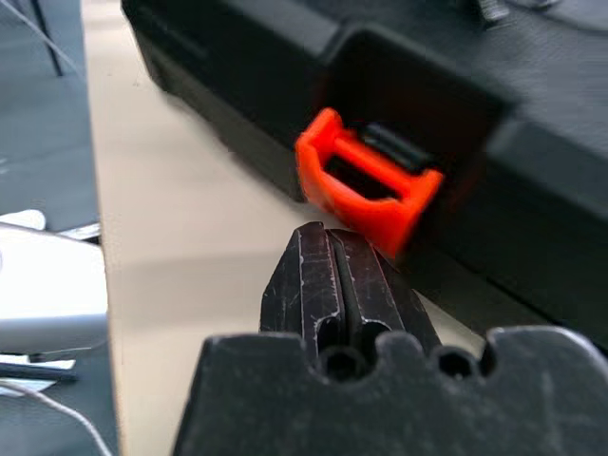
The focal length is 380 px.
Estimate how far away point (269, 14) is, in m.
0.091
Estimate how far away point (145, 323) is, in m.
0.104
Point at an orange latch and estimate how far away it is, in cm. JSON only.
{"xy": [387, 218], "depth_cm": 7.7}
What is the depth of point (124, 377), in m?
0.096
